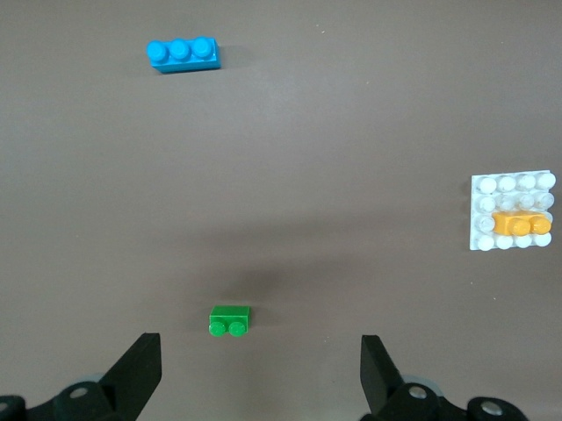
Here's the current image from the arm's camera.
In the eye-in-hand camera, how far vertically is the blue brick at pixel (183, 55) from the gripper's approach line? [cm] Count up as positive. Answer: +25.3
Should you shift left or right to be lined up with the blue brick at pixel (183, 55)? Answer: left
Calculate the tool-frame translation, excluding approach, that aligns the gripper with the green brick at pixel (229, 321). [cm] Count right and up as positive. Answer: (-7.8, -14.6)
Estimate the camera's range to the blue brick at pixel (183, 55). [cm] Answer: 46.4
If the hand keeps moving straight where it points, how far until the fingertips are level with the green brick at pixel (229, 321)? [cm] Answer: 37.6
